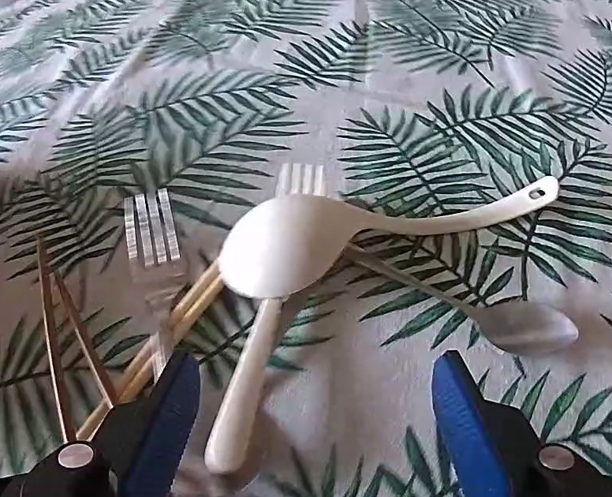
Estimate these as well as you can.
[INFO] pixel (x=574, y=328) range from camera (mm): 189
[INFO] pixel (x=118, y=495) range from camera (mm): 67
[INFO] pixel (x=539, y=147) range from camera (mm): 262
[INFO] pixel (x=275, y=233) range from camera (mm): 208
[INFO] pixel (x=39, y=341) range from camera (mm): 211
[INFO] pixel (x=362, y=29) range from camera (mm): 367
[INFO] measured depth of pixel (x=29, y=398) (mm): 192
